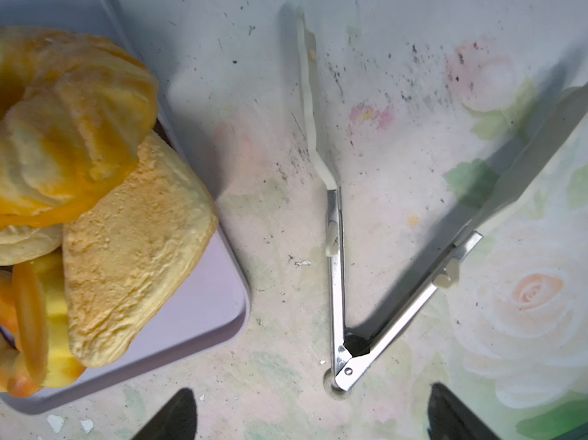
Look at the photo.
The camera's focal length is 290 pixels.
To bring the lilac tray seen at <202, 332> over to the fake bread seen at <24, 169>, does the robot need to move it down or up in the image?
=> up
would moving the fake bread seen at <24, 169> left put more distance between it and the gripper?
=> yes
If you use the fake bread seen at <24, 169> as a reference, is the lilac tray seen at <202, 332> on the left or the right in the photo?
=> right
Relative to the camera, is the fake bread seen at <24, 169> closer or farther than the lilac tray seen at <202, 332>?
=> closer
